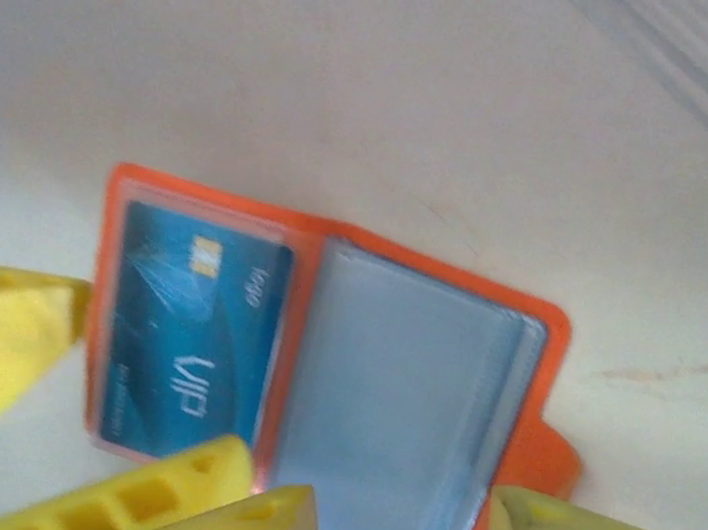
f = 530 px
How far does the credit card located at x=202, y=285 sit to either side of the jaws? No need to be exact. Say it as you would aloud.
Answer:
sixty-one millimetres to the left
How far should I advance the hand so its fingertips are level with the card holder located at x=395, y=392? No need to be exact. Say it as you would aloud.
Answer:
sixty-one millimetres
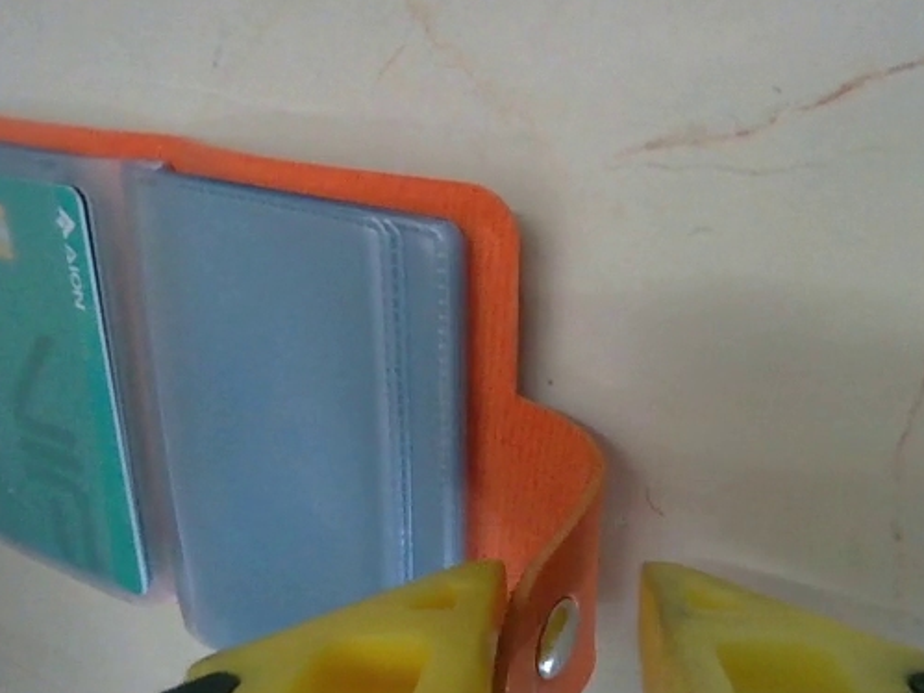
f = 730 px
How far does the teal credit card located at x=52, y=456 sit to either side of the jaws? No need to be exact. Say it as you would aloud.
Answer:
one hundred six millimetres to the left
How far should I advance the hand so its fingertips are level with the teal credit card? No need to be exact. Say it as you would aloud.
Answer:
forty-nine millimetres
